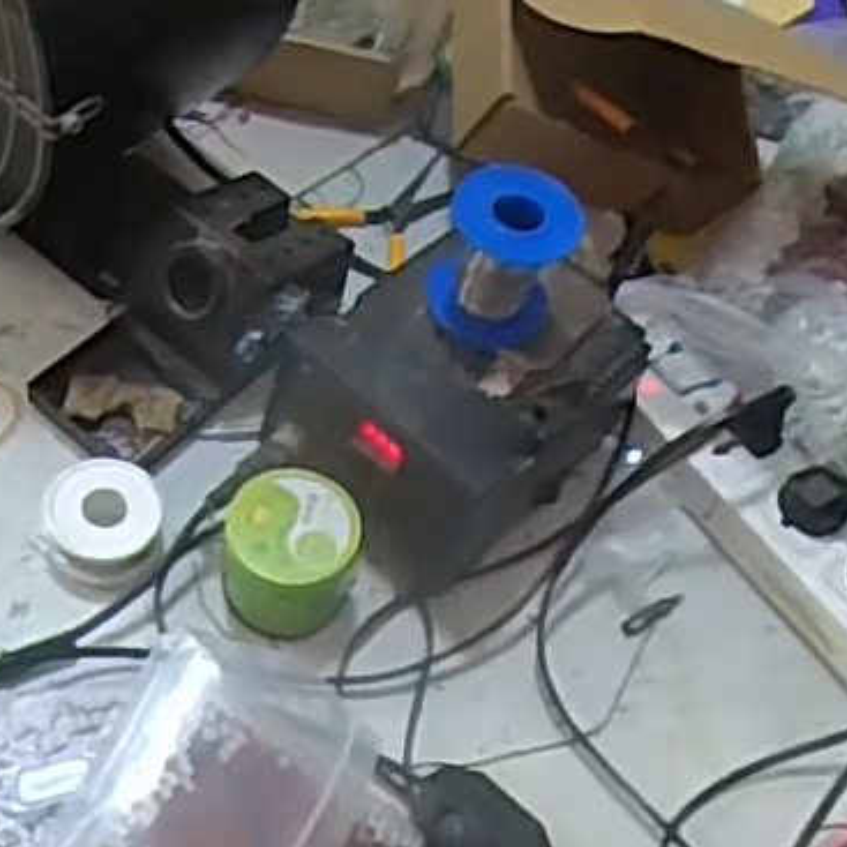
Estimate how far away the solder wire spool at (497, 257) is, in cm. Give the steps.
Opposite edges: (534, 168), (474, 349)
True size ≈ 8.2 cm
Size in pixels = √((534 − 474)² + (349 − 168)²) = 191 px
Focal length ≈ 1310 px
Distance from the camera = focal length × true size ÷ size in pixels = 1310 × 8.2 ÷ 191 = 56.2 cm
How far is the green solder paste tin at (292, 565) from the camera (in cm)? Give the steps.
Opposite edges: (291, 468), (291, 641)
True size ≈ 7.7 cm
Size in pixels = 641 − 468 = 173 px
Distance from the camera = focal length × true size ÷ size in pixels = 1310 × 7.7 ÷ 173 = 58.3 cm
